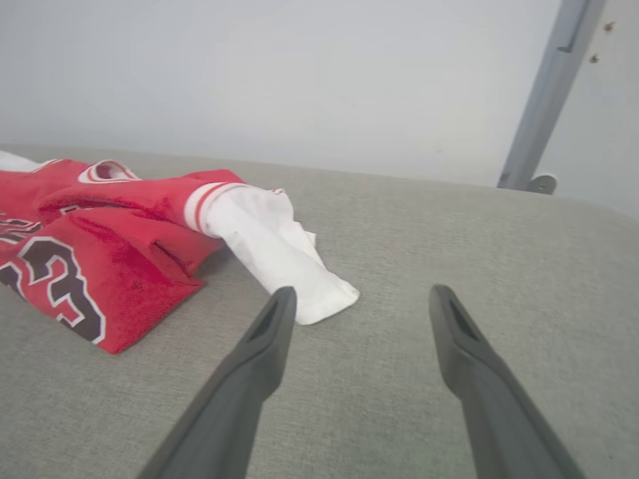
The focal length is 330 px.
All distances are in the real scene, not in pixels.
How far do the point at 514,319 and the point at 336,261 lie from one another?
0.453 feet

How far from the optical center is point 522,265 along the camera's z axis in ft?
0.816

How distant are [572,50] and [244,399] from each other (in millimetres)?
509

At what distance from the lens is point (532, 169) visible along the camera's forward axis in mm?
480

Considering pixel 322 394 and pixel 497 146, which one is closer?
pixel 322 394

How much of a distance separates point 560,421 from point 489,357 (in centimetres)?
16.5

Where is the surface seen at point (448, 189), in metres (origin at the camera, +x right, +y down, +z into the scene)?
(0.131, -0.051, 0.322)

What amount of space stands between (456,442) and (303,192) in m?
0.245

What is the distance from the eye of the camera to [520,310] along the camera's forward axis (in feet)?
0.728

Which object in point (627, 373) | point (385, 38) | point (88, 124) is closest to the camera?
point (627, 373)

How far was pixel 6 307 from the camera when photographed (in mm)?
272

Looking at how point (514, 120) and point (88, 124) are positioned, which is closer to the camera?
point (514, 120)

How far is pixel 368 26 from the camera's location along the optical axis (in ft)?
1.231

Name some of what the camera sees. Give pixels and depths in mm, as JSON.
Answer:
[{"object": "grey post", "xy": [543, 99], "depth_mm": 408}]

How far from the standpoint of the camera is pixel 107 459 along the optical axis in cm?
19.1

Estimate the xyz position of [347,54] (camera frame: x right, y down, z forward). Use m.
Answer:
(0.035, -0.231, 0.402)

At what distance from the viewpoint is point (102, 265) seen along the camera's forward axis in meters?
0.217

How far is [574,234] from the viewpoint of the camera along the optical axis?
271 millimetres
